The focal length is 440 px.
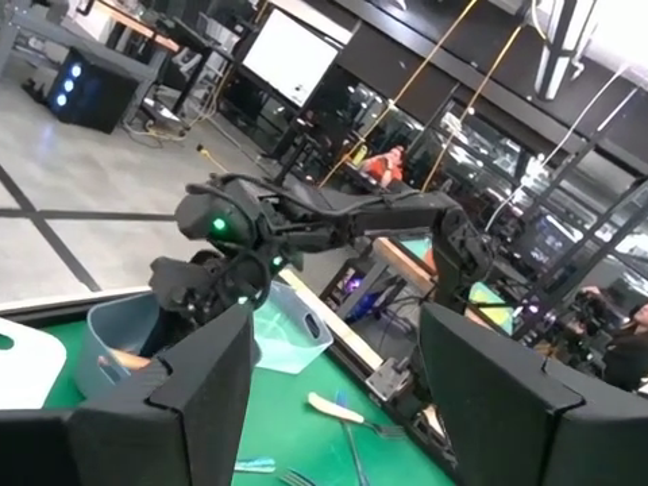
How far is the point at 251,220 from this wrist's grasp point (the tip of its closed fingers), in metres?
0.340

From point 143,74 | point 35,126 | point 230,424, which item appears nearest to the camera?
point 230,424

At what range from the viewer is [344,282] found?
2.901 meters

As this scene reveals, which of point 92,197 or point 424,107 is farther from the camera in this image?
point 424,107

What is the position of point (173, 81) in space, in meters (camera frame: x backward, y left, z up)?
(-4.475, 1.574, 1.683)

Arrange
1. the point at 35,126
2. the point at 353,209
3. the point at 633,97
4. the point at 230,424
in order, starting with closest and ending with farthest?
the point at 230,424, the point at 353,209, the point at 35,126, the point at 633,97

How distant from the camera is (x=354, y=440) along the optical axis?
0.672 metres

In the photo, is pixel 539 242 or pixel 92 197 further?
pixel 539 242

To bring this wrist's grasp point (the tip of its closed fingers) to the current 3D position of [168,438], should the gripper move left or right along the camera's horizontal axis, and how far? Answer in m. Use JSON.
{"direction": "left", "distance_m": 0.022}

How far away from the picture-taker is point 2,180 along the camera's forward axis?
2.062 m

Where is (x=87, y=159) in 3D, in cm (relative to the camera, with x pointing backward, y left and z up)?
(-278.9, 156.6, 54.9)

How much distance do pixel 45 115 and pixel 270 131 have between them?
263.2 cm

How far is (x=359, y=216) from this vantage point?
0.508m

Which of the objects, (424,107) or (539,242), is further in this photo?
(424,107)

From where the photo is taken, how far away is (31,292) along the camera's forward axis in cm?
160.9

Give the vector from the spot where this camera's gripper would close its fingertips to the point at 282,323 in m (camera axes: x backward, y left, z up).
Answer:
(-0.660, 0.077, -0.122)

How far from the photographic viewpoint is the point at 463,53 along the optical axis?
475.8 centimetres

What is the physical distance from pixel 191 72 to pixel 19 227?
10.280ft

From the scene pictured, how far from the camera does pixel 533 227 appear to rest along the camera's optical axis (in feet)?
11.401

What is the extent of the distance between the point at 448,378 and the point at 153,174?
11.496 feet

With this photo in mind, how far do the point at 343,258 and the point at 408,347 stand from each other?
139.1 centimetres

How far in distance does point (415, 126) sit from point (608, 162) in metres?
1.886

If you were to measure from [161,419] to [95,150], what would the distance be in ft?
11.208

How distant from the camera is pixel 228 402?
0.077 metres

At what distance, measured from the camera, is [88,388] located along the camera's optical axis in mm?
410

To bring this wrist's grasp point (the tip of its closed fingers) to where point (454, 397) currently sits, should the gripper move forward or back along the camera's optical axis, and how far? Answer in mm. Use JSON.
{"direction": "back", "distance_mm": 23}

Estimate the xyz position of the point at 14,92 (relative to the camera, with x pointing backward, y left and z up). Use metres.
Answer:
(-2.915, 2.169, 1.055)
